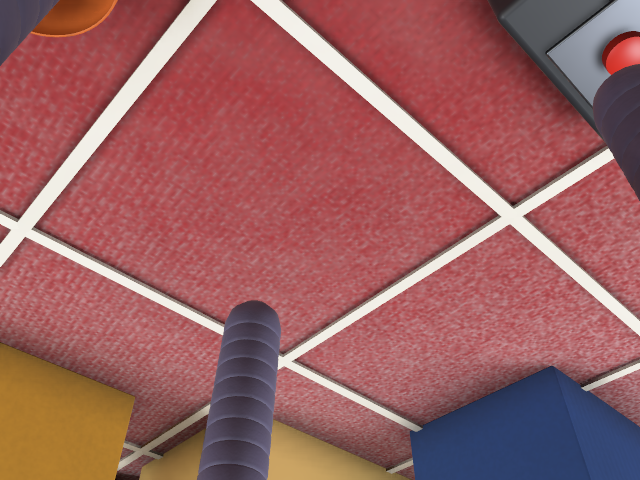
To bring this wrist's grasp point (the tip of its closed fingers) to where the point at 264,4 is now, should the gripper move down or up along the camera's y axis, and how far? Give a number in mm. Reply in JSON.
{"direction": "up", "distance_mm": 100}

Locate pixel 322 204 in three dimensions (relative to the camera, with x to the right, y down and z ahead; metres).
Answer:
(0.002, -0.025, 0.416)

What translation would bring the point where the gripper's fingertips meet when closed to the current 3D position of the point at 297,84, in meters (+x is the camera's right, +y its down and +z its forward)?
(-0.014, -0.068, 0.211)

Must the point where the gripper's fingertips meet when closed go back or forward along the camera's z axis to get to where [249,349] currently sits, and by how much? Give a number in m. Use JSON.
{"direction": "forward", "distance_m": 0.021}

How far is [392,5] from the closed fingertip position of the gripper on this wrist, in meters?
0.208

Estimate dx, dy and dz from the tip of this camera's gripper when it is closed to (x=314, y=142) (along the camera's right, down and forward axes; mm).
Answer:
(-5, -38, 240)

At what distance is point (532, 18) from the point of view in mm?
285

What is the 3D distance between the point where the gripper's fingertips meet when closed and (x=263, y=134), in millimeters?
242

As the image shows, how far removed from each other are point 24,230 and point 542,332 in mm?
434

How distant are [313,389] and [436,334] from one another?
144 millimetres

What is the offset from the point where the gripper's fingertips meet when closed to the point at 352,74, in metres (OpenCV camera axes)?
(0.018, -0.071, 0.200)

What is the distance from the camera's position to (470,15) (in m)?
0.320

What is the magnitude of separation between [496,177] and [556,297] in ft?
0.489

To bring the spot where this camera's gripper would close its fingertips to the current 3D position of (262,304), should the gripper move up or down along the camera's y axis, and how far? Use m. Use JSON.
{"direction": "down", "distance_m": 0.044}

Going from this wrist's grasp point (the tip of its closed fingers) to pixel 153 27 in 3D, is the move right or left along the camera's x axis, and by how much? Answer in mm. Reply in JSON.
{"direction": "left", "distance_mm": 93}

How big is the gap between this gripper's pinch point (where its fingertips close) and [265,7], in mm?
201

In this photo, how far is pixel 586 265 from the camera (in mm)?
462

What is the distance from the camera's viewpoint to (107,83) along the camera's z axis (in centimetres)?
34.9

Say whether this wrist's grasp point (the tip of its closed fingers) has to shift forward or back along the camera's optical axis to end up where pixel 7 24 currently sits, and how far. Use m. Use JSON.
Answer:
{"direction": "back", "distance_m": 0.071}

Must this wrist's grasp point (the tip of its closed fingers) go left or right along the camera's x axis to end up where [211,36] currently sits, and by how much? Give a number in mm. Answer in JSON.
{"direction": "left", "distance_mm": 62}
